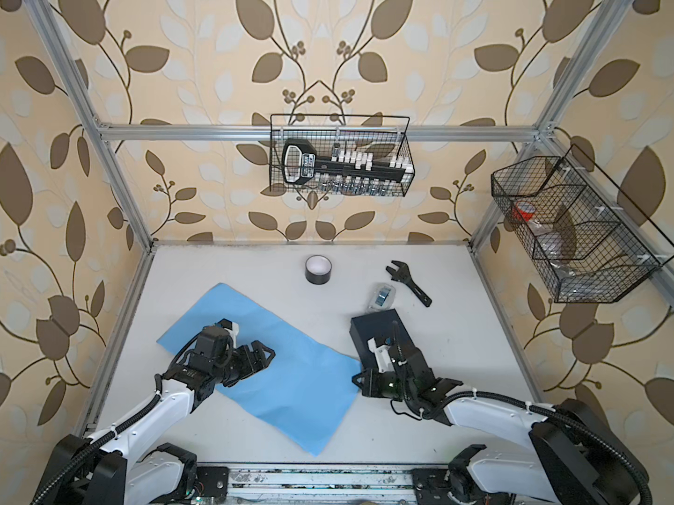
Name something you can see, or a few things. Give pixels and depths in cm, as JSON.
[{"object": "black adjustable wrench", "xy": [402, 274], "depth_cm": 112.7}, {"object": "black tape roll", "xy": [318, 267], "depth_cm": 114.5}, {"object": "red object in basket", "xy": [522, 212], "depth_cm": 81.4}, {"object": "white tape dispenser", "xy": [382, 298], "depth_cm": 102.1}, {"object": "socket set holder", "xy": [346, 172], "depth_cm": 85.8}]
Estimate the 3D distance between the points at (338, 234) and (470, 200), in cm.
43.8
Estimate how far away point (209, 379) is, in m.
0.651
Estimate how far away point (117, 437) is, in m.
0.463
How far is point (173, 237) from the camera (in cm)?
125.4
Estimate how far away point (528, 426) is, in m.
0.474
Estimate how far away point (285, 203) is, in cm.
113.3
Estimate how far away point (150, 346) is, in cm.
98.9
